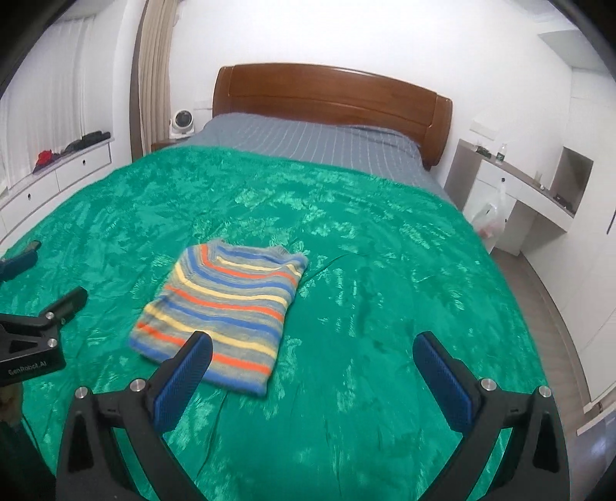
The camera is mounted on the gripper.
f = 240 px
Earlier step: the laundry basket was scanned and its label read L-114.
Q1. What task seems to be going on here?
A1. Folding clothes on a bed

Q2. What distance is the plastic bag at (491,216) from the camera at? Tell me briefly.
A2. The depth is 1.20 m.

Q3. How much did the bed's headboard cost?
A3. Can't tell from the photo

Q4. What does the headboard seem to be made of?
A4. Wood

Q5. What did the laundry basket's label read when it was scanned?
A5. L-114

